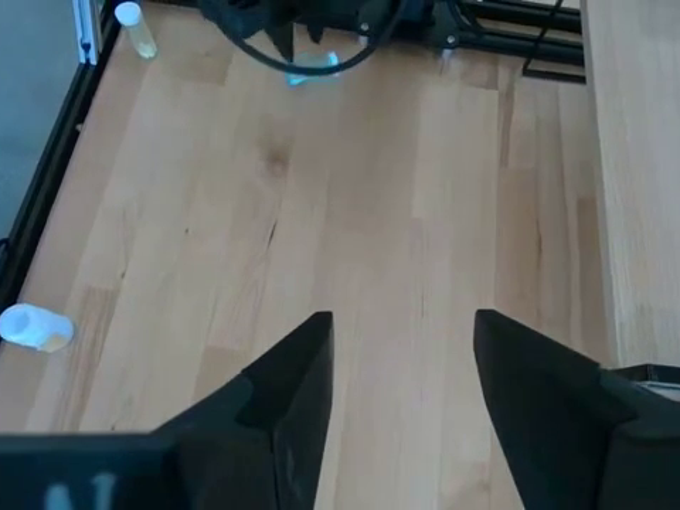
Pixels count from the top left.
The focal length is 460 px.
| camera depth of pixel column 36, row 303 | 46.4cm. |
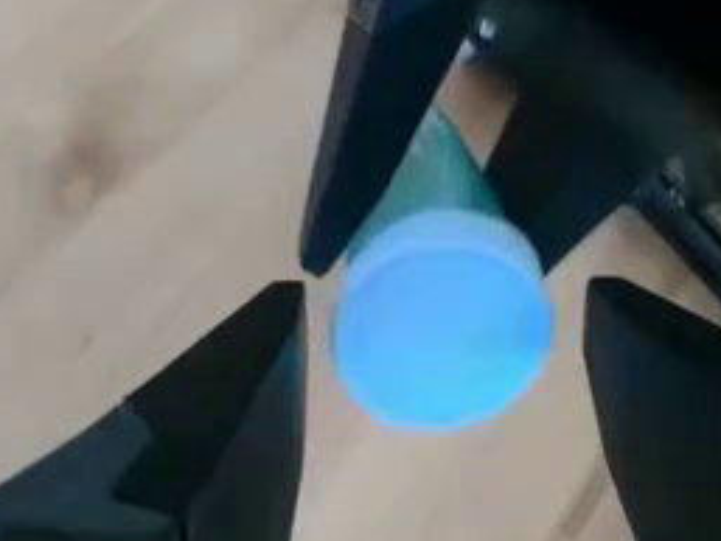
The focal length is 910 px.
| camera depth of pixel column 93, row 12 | 37.1cm. |
